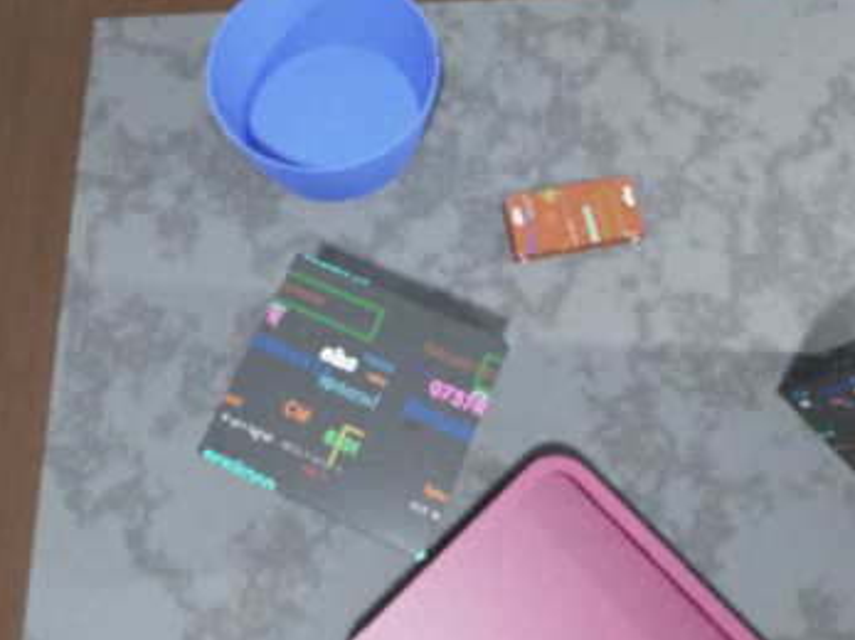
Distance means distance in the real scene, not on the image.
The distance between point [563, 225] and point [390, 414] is 19.2 centimetres.
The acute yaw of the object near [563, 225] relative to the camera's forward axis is 77°.
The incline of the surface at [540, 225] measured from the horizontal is 0°.
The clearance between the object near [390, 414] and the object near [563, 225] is 7.5 centimetres.
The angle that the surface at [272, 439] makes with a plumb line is 90°.
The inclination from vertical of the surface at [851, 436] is 0°.
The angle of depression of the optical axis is 76°.
